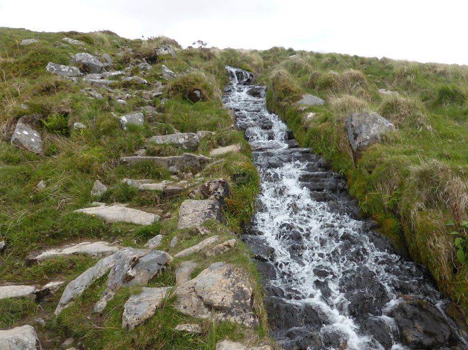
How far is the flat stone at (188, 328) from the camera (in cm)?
367.4
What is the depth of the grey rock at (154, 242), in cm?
539.5
